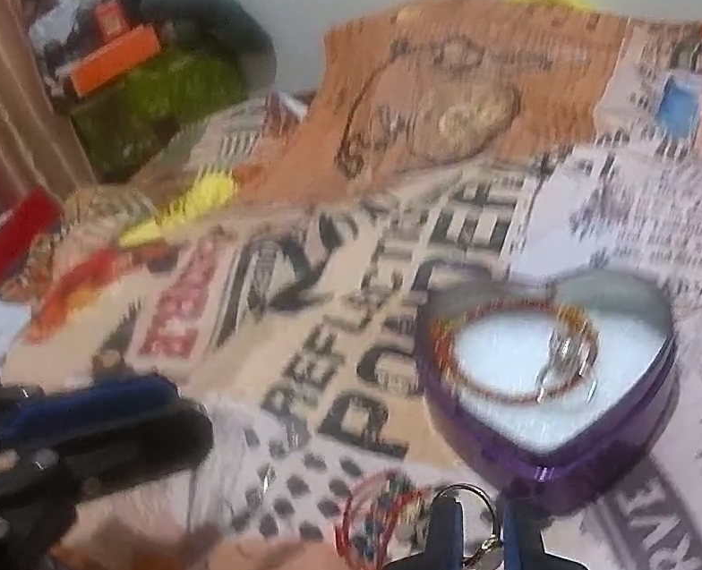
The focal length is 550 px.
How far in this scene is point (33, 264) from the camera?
93.2 cm

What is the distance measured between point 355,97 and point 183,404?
584 millimetres

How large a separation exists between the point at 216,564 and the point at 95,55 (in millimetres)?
1590

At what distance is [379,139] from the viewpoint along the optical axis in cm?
60.3

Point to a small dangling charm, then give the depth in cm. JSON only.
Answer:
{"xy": [482, 531], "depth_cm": 16.3}

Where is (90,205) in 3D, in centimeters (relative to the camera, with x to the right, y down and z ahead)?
(-53.7, -17.8, 104.1)

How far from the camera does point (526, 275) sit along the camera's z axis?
26.6 cm

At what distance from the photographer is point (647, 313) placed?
0.186 meters

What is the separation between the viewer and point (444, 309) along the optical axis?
223mm

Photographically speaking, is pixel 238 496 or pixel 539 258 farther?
pixel 539 258

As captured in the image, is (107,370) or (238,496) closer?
(238,496)

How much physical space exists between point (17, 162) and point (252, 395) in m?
1.831

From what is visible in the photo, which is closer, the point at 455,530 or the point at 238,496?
the point at 455,530

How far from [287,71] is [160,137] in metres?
0.611

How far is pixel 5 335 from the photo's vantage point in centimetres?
77.2

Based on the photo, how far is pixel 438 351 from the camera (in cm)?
20.6

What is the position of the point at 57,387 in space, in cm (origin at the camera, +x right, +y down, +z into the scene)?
(-20.2, 5.8, 33.3)

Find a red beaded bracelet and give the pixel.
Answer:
(374, 518)

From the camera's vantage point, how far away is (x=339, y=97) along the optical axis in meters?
0.688
